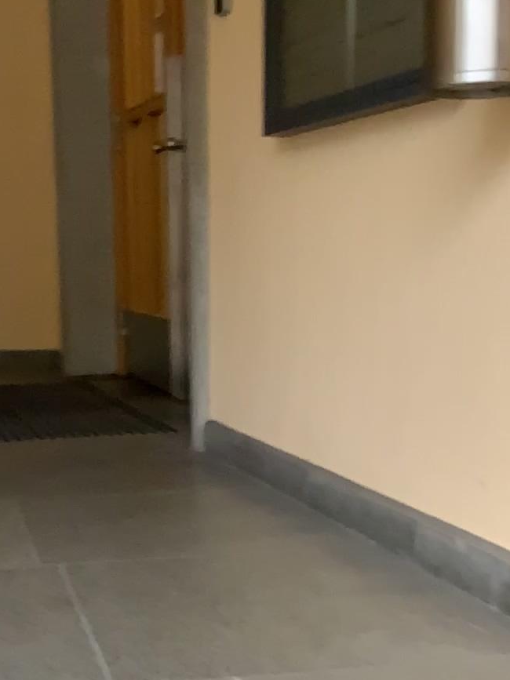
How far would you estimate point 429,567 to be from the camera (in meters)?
2.38

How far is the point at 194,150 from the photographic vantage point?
3.81 meters

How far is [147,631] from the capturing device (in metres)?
2.03

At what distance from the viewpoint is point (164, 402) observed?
4970 millimetres

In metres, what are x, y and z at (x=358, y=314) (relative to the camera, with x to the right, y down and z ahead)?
(0.23, -0.05, 2.82)

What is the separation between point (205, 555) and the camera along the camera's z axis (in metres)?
2.55

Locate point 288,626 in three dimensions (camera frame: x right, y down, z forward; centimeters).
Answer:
(6, 48, 207)

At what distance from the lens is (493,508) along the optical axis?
2.25m

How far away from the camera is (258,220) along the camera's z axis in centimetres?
357

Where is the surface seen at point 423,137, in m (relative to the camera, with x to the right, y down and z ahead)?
(0.32, -0.39, 2.50)

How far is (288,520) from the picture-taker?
291 centimetres

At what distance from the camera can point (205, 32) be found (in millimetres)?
3750
